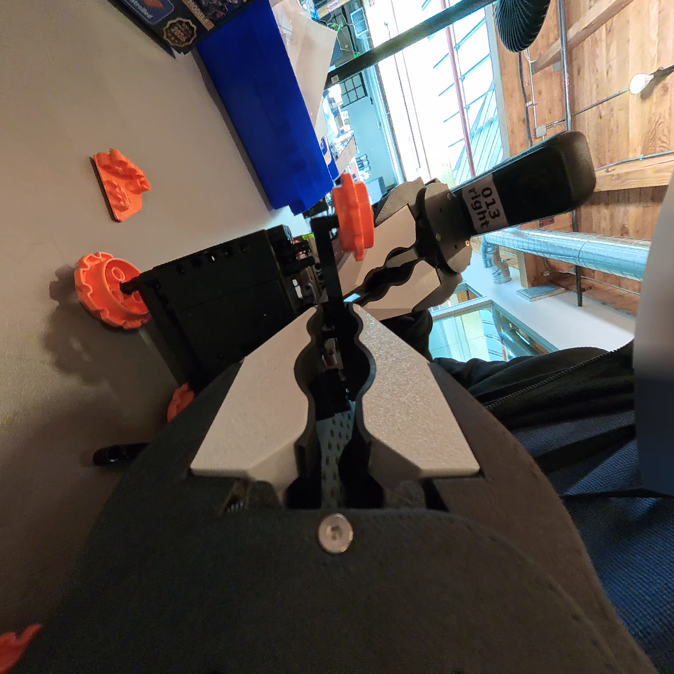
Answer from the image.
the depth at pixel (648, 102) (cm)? 227.9
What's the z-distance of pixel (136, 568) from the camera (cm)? 4.8
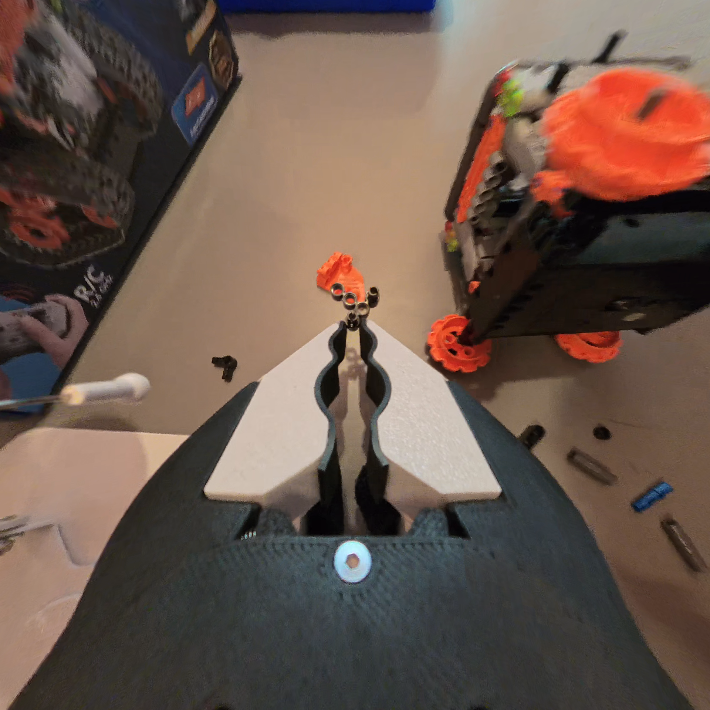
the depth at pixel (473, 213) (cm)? 16.5
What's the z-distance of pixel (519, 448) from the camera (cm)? 7.3
